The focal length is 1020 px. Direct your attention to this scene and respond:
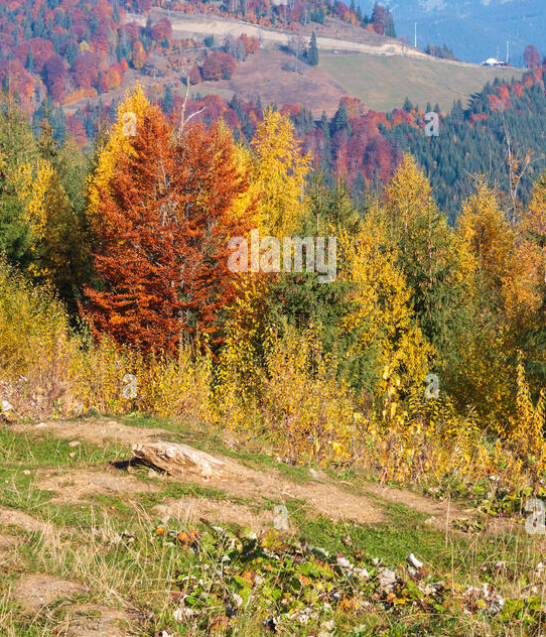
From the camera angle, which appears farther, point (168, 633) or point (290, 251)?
point (290, 251)

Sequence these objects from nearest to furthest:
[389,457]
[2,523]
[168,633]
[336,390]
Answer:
[168,633] → [2,523] → [389,457] → [336,390]

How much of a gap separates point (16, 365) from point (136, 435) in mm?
10646

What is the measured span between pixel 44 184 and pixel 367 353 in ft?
86.0

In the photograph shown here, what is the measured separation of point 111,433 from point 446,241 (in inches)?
1124

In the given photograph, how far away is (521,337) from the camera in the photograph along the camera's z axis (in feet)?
107

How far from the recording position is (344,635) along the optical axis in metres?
10.3

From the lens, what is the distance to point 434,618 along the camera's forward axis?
10563 mm

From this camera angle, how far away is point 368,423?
77.6ft

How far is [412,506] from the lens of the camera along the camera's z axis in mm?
14696

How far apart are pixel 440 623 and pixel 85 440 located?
7.00 metres

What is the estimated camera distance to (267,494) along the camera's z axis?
13945 mm

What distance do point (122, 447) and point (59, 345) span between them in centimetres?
1127

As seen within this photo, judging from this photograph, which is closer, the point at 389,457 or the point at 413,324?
the point at 389,457

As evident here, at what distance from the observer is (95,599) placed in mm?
10429

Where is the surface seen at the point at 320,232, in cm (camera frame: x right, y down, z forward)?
(154, -278, 3273)

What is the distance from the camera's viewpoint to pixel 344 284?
3072 cm

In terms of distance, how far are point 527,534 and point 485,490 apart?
2557 millimetres

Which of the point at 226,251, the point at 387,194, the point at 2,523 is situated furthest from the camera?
the point at 387,194

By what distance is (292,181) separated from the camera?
1875 inches

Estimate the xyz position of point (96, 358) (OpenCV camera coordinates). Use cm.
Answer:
(-478, 107, 2763)

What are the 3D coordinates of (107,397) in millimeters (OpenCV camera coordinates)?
(-4207, 2005, 25933)
